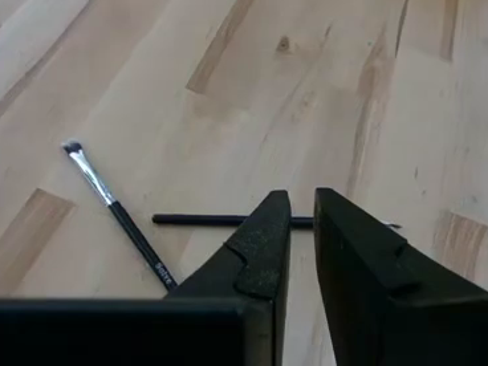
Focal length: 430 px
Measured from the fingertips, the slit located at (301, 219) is 13.2 centimeters away.
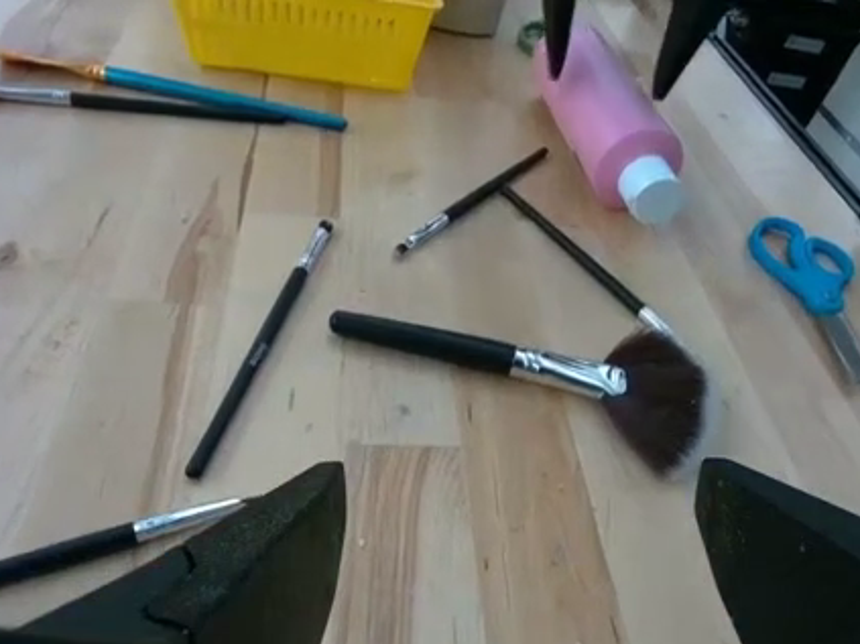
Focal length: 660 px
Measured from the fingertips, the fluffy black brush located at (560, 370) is 14.2 centimeters away.
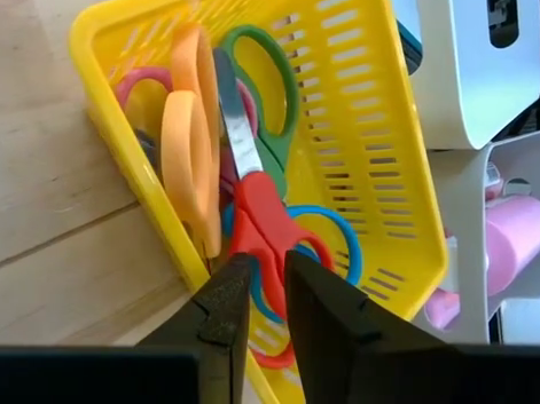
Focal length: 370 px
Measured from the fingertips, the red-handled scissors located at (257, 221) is 2.3 centimeters away.
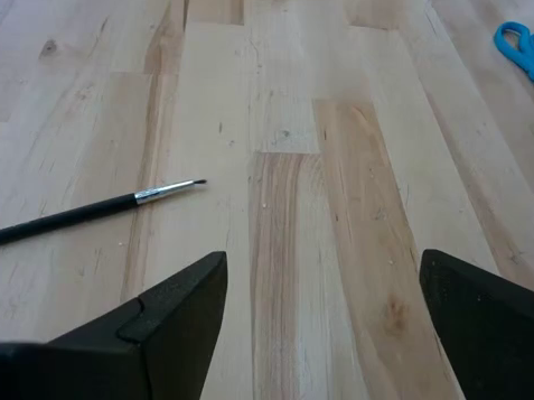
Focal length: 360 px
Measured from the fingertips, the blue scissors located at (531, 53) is 30.1 centimeters away.
